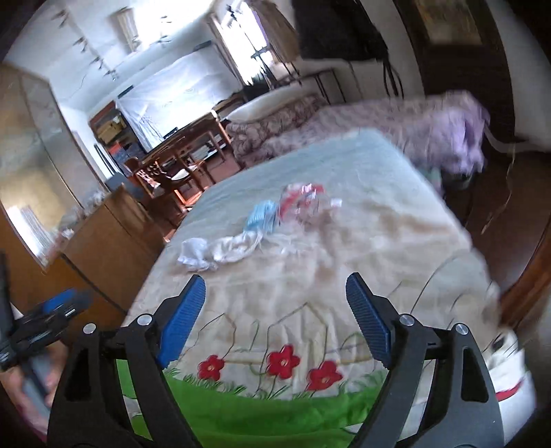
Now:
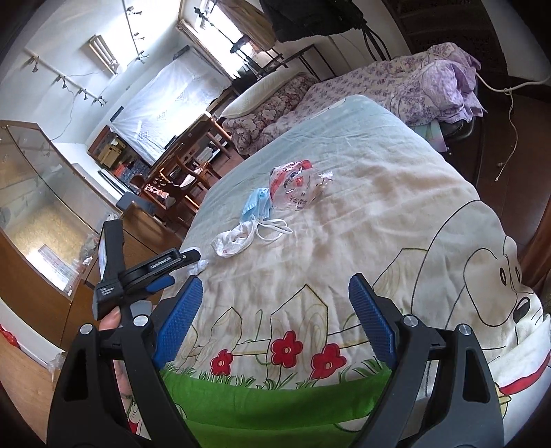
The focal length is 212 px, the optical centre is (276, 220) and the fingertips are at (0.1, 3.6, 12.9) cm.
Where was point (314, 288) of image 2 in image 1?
[315, 308]
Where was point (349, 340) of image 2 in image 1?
[346, 358]
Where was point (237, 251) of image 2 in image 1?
[236, 259]
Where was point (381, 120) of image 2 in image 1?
[392, 161]
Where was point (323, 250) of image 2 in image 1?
[326, 273]
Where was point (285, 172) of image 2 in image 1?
[299, 193]
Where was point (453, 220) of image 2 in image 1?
[447, 264]
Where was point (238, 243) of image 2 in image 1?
[238, 252]
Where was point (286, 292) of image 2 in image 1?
[285, 307]
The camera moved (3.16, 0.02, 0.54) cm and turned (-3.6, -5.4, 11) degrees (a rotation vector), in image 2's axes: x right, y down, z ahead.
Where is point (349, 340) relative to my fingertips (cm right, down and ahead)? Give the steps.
In image 1: (346, 358)
Lens distortion: too large to triangulate
Depth by eye ≈ 11.8 cm
Right of the camera ≈ 4.8 cm
Down from the camera ≈ 8.0 cm
From the fingertips = (right, down, depth) − fingertips = (4.8, 8.0, 11.8) − (0.1, 3.6, 12.9) = (4.7, 4.4, -1.1) cm
Between the fingers? no
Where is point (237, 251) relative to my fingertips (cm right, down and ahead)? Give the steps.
In image 1: (236, 259)
Lens distortion: small
Without the rotation = (236, 259) rotated by (3.6, 5.4, -11) degrees = (263, 250)
Disparity in x = 263 − 237 = 26 px
Pixels from centre = 263 − 276 = -13 px
Depth = (focal length × move right − pixels from centre × move ahead) / disparity = (212 × 3.16 − (-13) × 0.54) / 26 = (669.92 − (-7.02)) / 26 = 676.94 / 26 = 26.0 cm
Right of the camera ≈ -5.0 cm
Down from the camera ≈ 4.0 cm
From the fingertips = (right, down, depth) − fingertips = (-5.0, 4.0, 26.0) − (0.1, 3.6, 12.9) = (-5.1, 0.4, 13.1) cm
Between the fingers? no
